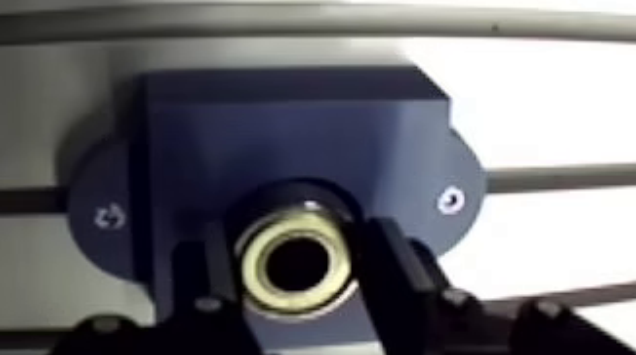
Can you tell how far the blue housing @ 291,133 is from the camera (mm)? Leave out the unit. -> 179
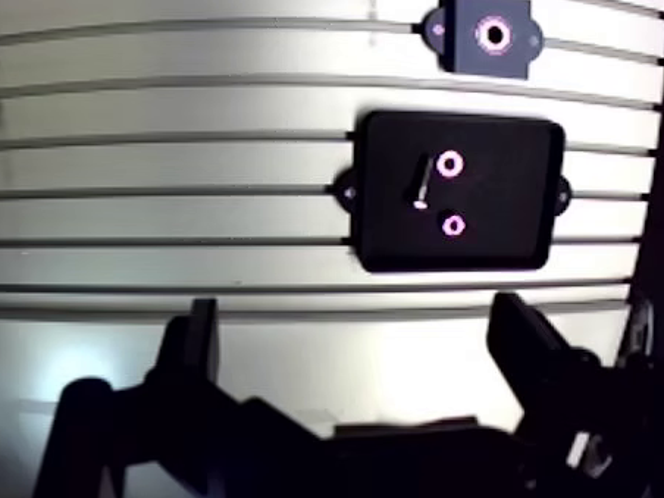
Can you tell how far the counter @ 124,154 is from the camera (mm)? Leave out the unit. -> 478
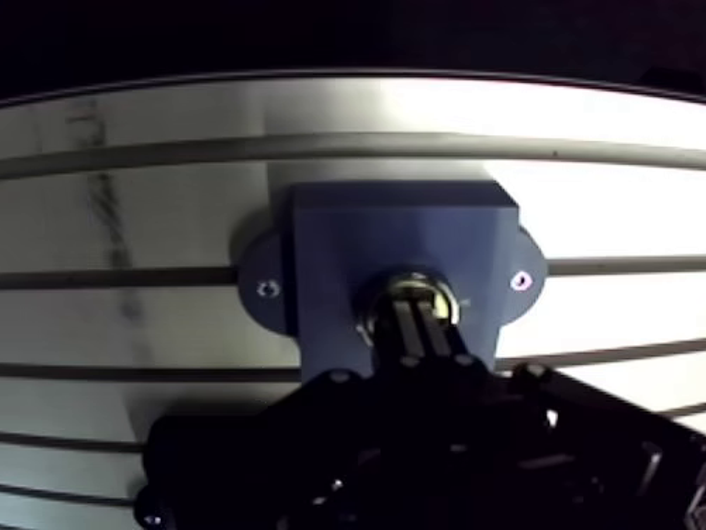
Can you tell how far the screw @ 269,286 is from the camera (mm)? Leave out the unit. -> 198
